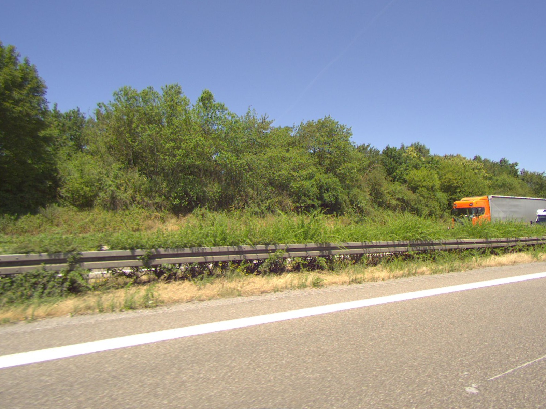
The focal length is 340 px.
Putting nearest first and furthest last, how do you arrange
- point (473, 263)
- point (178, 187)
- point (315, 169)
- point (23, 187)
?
1. point (473, 263)
2. point (23, 187)
3. point (178, 187)
4. point (315, 169)

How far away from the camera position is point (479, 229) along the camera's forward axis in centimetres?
1211

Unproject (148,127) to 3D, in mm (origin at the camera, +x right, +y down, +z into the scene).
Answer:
(-10146, -6043, 27359)

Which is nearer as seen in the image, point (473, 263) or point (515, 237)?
point (473, 263)

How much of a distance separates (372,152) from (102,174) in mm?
42660

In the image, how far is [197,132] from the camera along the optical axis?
3477cm

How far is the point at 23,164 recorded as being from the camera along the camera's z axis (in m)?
24.0

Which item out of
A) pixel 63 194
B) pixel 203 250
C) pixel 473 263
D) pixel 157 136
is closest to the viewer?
pixel 203 250

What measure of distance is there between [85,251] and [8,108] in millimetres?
22072

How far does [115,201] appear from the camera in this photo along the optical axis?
2734 cm

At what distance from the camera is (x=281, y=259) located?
25.9 feet

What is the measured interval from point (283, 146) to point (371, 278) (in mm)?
32026

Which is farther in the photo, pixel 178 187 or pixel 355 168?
pixel 355 168

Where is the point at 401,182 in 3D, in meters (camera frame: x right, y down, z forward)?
(20.06, -3.32, 52.75)

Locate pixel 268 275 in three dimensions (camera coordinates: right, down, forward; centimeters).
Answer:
(-9, 142, 703)

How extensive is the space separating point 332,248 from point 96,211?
76.8 ft

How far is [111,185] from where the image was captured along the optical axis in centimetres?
2597

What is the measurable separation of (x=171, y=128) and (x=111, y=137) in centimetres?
710

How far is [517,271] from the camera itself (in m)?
8.71

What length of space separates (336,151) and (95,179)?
2608 centimetres

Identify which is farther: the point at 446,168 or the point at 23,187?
the point at 446,168

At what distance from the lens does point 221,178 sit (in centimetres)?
3229

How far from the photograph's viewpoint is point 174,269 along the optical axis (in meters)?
6.86
